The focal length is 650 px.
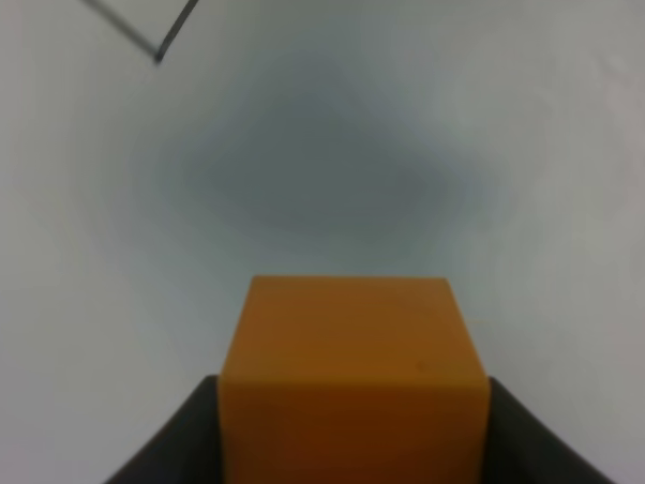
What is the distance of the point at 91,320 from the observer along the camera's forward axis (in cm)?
27.3

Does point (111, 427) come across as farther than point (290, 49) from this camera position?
Yes

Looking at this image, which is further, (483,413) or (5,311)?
(5,311)

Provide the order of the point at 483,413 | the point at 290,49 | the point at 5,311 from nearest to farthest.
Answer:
1. the point at 483,413
2. the point at 290,49
3. the point at 5,311

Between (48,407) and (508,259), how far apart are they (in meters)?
0.203

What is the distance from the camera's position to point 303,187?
25.2 cm

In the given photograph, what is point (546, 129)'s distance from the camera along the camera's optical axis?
9.44 inches

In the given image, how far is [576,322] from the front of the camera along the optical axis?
25.3 centimetres

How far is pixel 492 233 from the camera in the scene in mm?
249

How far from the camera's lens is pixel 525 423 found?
0.328 ft

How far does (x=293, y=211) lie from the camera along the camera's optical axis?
0.255 metres

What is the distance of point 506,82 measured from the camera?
23.8 cm

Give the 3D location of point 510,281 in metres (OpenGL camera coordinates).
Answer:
(0.073, -0.015, -0.252)

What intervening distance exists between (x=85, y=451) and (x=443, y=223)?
18.3cm

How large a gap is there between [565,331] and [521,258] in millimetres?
34

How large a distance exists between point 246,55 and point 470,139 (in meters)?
0.089

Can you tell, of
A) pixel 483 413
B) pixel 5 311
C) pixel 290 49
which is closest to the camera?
pixel 483 413

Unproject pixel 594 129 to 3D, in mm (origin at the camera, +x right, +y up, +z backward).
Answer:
(100, 41, -238)

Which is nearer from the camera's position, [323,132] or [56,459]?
[323,132]

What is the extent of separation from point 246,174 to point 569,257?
128 millimetres

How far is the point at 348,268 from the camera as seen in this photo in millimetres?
258

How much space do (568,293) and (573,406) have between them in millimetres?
47

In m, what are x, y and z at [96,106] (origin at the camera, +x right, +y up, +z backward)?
(-0.087, 0.052, -0.253)
